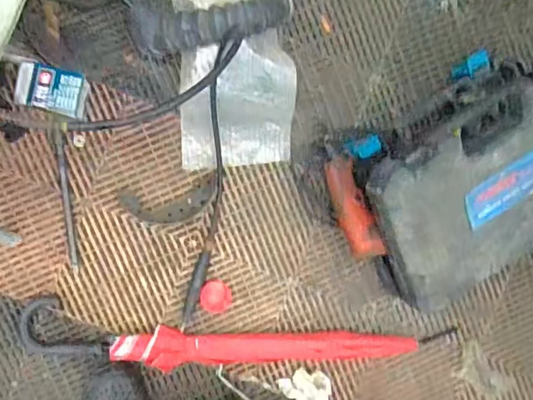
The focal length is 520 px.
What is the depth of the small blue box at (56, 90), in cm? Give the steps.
Edges: (16, 80), (86, 98)
True span ≈ 11.9 cm
Apparent span = sqrt((86 - 16)^2 + (98 - 80)^2) = 72 px
Depth = focal length * true span / apparent span = 520 * 11.9 / 72 = 85.9 cm
